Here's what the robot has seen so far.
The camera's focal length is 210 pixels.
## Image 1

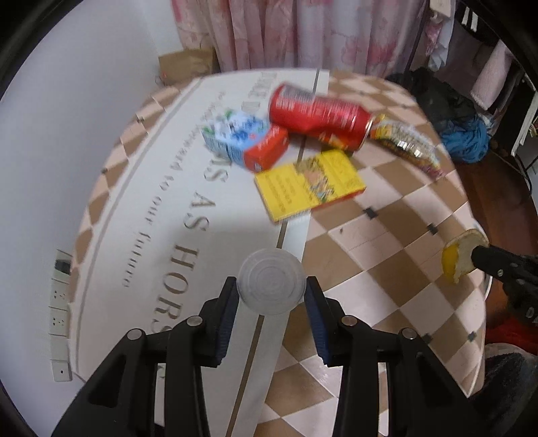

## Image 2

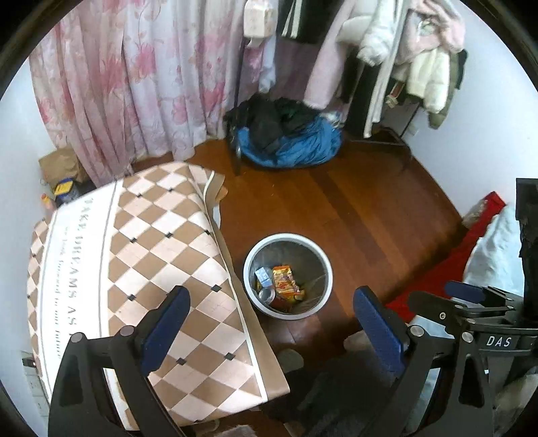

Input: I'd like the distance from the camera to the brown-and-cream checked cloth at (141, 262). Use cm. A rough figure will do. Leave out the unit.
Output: 34
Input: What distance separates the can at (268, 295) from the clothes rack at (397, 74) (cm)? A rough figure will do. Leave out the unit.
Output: 134
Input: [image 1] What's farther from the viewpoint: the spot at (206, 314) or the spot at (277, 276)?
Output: spot at (277, 276)
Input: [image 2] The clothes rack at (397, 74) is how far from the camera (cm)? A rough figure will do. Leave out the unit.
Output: 77
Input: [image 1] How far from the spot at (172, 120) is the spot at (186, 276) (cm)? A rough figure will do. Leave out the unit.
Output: 25
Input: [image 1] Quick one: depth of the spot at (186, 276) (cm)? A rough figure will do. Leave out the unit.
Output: 18
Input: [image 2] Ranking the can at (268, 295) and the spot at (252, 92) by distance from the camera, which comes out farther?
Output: spot at (252, 92)
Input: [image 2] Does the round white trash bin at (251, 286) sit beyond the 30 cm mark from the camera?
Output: Yes
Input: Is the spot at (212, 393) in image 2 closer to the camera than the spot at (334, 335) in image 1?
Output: No
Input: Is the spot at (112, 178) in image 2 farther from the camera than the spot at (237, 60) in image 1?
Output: Yes
